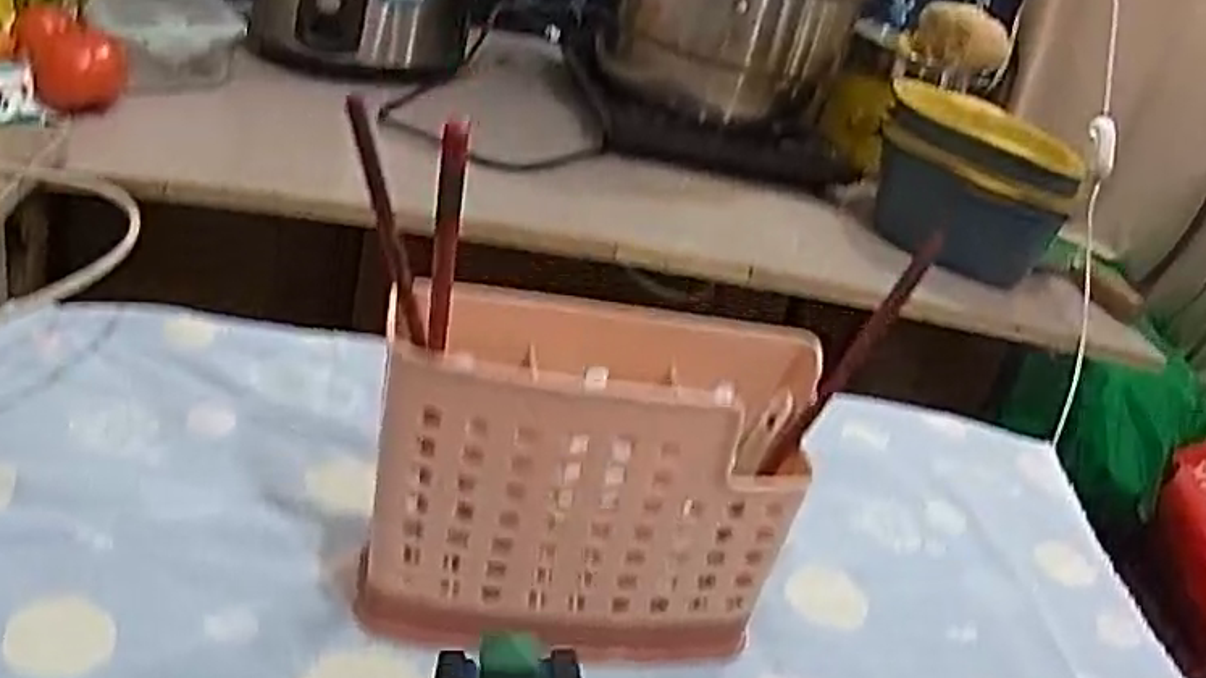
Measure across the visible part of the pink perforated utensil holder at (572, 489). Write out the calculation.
True span ≈ 18.0 cm
Opposite edges: (378, 454), (798, 507)
Apparent span = √((798 − 378)² + (507 − 454)²) = 423 px
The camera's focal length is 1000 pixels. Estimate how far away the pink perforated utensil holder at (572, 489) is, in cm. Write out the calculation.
Distance from the camera = focal length × true span / apparent span = 1000 × 18.0 / 423 = 42.6 cm
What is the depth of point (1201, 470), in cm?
98.6
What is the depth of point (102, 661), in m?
0.39
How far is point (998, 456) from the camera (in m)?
0.68
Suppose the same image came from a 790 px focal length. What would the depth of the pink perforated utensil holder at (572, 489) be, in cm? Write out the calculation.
Distance from the camera = focal length × true span / apparent span = 790 × 18.0 / 423 = 33.6 cm
